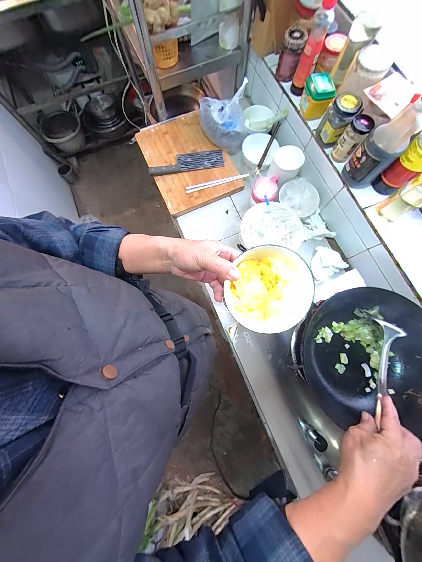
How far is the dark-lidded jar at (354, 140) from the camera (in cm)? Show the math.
Endpoints: (369, 115), (333, 161)
Real size ≈ 16.0 cm
Apparent size = sqrt((369 - 333)^2 + (161 - 115)^2) = 58 px
Focal length ≈ 190 px
Depth = focal length * real size / apparent size = 190 * 16.0 / 58 = 52.4 cm
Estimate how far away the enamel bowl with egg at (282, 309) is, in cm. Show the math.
Endpoints: (223, 289), (314, 289)
Real size ≈ 14.1 cm
Apparent size = 314 - 223 = 91 px
Depth = focal length * real size / apparent size = 190 * 14.1 / 91 = 29.4 cm
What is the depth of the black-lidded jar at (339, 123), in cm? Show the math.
Endpoints: (356, 95), (319, 142)
Real size ≈ 16.7 cm
Apparent size = sqrt((356 - 319)^2 + (142 - 95)^2) = 60 px
Depth = focal length * real size / apparent size = 190 * 16.7 / 60 = 52.9 cm
